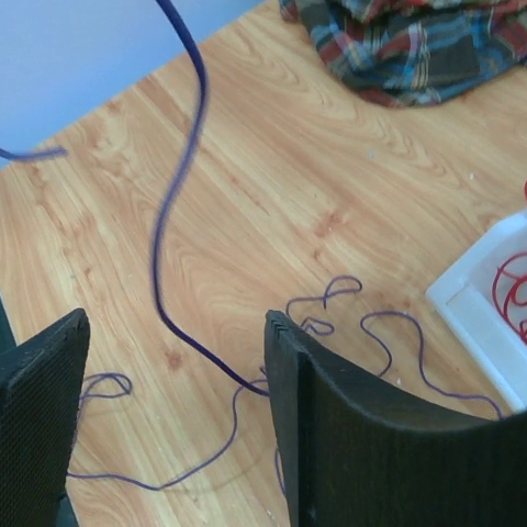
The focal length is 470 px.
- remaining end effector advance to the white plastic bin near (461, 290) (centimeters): 9.3
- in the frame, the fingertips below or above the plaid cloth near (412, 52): below
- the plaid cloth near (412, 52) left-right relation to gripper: right
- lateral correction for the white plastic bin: right
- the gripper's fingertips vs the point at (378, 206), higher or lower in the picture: lower
